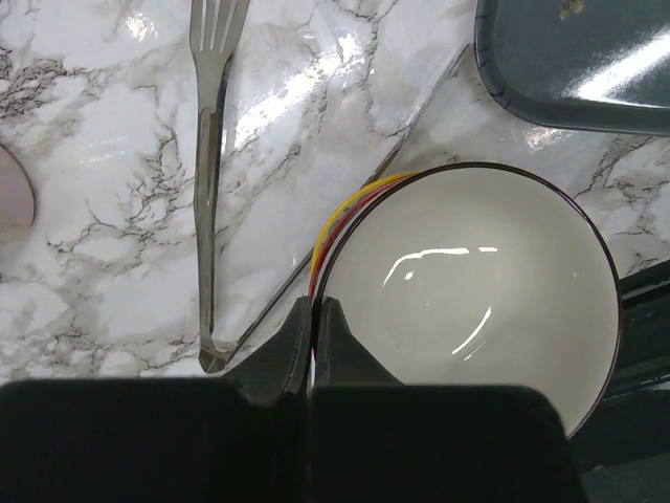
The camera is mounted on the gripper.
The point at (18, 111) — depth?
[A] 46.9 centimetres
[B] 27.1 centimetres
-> [B]
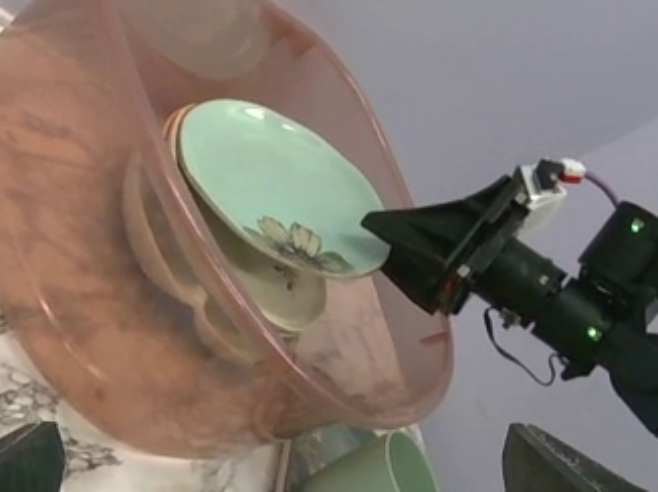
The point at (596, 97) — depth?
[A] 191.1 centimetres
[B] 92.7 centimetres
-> [B]
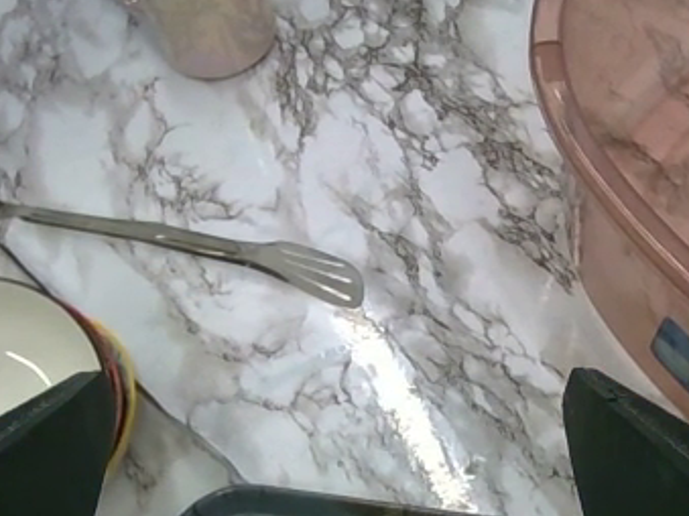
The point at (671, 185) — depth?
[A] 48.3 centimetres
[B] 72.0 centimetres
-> [A]
